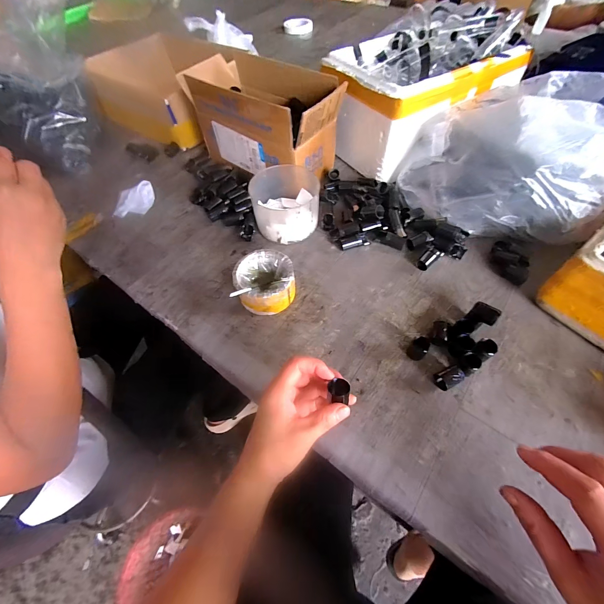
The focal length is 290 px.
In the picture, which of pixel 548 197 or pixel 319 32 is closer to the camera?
pixel 548 197

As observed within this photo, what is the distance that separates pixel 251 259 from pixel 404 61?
49.9 cm

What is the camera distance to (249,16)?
3.364 ft

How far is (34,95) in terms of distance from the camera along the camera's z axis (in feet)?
1.855

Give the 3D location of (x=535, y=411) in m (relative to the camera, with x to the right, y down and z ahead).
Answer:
(0.275, 0.129, 0.340)

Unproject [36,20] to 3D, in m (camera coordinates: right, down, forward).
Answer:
(-0.560, -0.593, 0.608)

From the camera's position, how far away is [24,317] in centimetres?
31.1

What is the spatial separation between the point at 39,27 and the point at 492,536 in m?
1.159

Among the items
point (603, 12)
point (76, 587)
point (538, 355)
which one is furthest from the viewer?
point (603, 12)

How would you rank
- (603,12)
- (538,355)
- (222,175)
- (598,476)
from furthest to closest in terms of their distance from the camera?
(603,12) → (222,175) → (538,355) → (598,476)

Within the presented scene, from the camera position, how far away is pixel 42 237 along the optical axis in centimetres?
31.6

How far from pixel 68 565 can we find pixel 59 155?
1.200m

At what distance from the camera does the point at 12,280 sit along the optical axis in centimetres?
29.8

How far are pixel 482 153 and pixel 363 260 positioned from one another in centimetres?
23.6

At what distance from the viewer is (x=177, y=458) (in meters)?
1.014

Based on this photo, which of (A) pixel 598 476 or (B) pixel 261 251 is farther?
(B) pixel 261 251

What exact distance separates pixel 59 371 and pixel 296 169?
44.5 centimetres

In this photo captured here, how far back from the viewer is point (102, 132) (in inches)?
26.87

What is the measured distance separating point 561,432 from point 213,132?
0.715 meters

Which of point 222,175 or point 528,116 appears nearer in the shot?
point 528,116

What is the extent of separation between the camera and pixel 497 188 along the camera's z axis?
408 millimetres

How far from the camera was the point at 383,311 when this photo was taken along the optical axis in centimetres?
42.2

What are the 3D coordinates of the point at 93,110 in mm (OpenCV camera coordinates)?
(-496, -455, 685)
